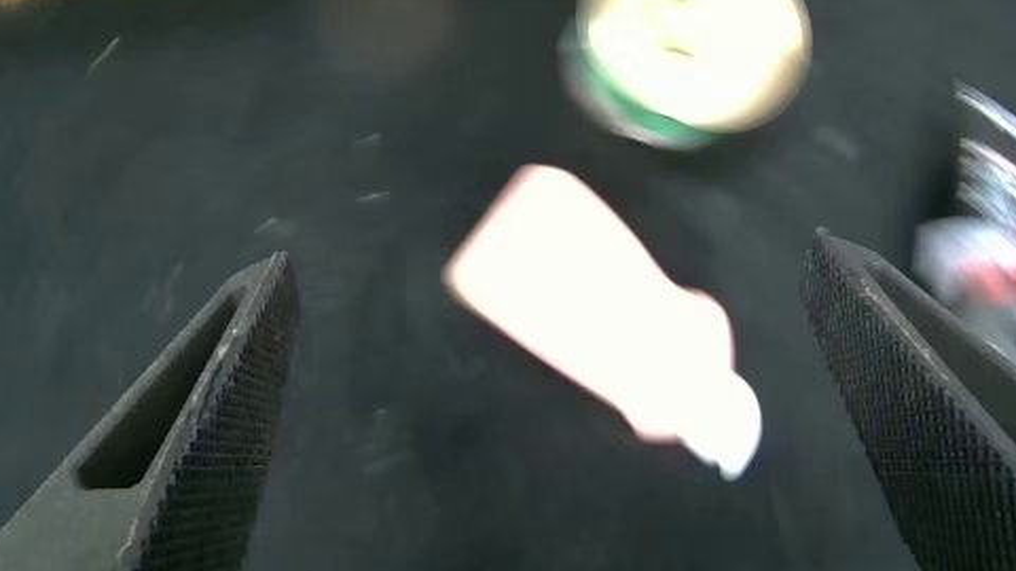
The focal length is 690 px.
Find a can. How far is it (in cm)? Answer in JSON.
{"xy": [684, 45], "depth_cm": 21.9}
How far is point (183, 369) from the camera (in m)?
0.09
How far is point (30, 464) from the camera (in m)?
0.21
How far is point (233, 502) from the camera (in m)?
0.09
